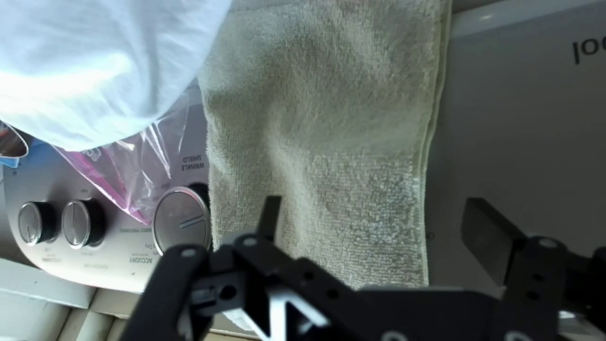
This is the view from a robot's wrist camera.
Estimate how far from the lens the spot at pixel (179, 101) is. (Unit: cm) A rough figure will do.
Roughly 26cm.
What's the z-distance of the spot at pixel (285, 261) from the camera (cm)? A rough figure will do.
Somewhere near 10cm.
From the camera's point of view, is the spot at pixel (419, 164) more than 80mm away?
Yes.
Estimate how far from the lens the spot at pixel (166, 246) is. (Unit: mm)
Close to 282mm.
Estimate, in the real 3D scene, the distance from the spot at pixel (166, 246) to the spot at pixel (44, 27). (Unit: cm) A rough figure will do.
I get 17cm.
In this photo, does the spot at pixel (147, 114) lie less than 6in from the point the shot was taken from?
No.
